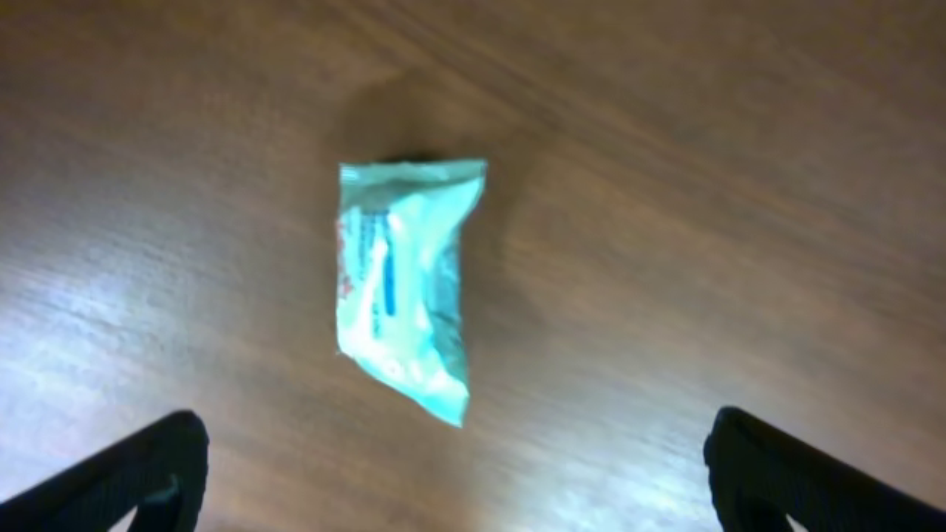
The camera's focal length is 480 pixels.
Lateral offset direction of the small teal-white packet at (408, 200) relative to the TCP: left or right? Should be left.
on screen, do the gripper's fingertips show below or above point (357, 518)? In the frame, the gripper's fingertips are above point (357, 518).
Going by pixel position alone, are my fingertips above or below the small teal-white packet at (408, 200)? In the shot, the fingertips are below the small teal-white packet at (408, 200).
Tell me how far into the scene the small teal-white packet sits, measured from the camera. Looks like 207 mm.
